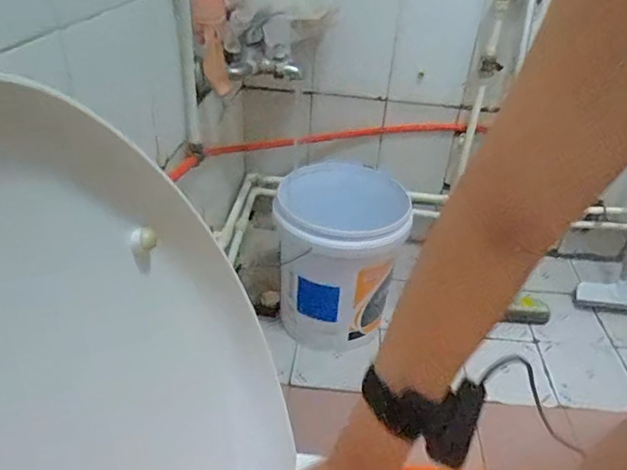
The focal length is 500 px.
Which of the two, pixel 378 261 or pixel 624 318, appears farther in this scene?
pixel 624 318

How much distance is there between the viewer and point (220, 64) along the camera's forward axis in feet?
2.958

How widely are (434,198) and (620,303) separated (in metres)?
0.554

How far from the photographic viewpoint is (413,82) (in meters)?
1.215

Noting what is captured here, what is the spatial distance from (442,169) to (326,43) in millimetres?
458

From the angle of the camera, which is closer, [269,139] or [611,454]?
[611,454]

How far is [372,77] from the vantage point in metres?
1.196

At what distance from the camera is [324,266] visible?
1019 mm

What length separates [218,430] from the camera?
549 millimetres

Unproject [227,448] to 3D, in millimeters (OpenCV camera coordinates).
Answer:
(-89, 226, 548)

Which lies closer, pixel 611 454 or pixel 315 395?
pixel 611 454

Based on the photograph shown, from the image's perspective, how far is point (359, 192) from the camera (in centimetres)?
112.8

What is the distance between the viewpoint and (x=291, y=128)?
1.264 metres

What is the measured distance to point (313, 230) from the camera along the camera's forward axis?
99.0cm

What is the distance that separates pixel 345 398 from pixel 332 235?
35.3cm

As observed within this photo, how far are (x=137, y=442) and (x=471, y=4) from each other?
3.584 feet

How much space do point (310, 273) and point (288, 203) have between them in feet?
0.498

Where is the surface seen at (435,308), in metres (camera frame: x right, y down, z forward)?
(0.089, 0.053, 0.359)

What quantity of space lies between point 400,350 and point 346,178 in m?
0.808

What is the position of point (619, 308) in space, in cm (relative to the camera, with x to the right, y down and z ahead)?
(79.7, 19.2, 125.4)

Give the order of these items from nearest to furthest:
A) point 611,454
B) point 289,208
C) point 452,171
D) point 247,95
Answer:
point 611,454 < point 289,208 < point 247,95 < point 452,171

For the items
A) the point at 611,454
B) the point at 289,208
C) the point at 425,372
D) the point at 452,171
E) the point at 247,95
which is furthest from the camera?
the point at 452,171

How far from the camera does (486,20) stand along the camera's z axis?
1.090 meters
